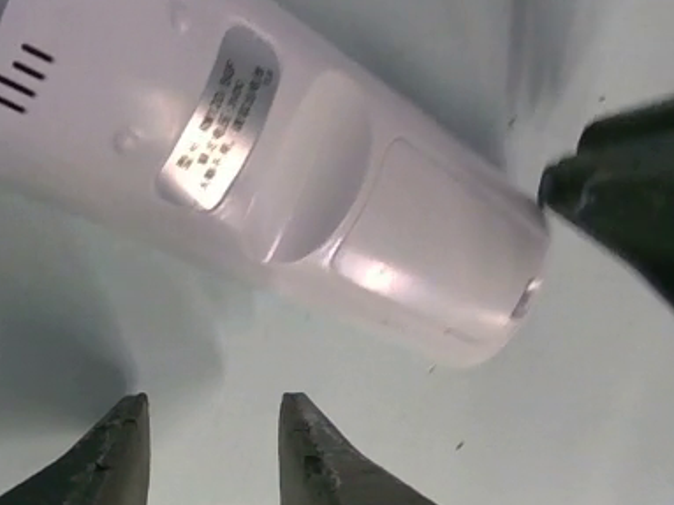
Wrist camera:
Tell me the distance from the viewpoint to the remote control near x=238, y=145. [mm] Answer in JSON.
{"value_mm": 118}

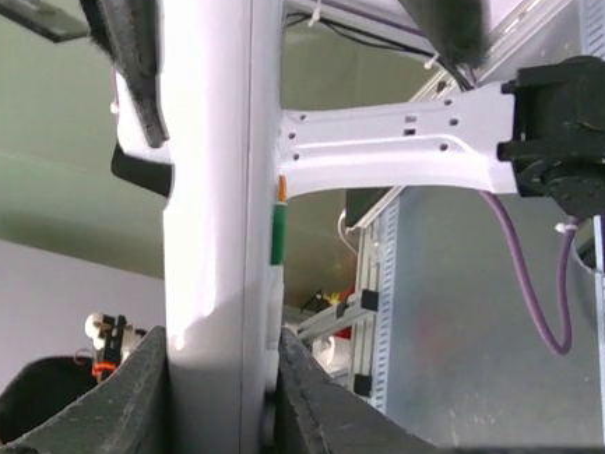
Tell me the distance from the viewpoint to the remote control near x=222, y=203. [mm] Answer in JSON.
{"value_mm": 93}

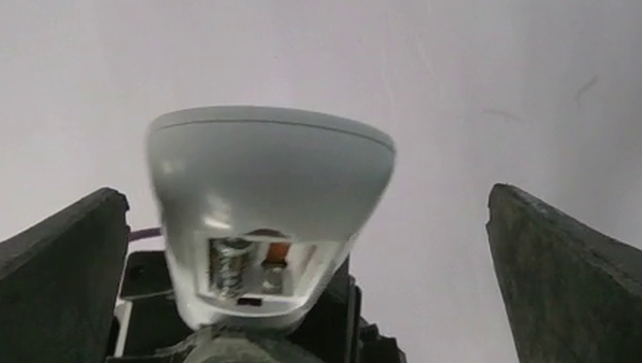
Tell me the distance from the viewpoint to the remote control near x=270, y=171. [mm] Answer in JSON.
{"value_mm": 108}

